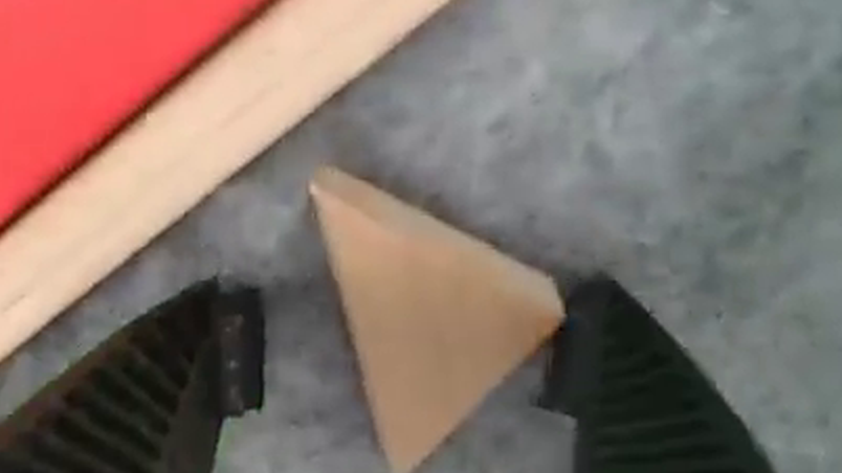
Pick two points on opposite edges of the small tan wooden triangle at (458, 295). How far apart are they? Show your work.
Real span ≈ 2.4 cm
Opposite edges: (349, 325), (541, 273)
Apparent span = √((541 − 349)² + (325 − 273)²) = 199 px
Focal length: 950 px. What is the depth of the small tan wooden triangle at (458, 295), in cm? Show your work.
Depth = focal length × real span ÷ apparent span = 950 × 2.4 ÷ 199 = 11.5 cm
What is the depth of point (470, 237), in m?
0.11
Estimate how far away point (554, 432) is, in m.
0.13
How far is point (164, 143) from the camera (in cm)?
9.9
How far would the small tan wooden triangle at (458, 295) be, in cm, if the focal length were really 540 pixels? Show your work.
Depth = focal length × real span ÷ apparent span = 540 × 2.4 ÷ 199 = 6.5 cm
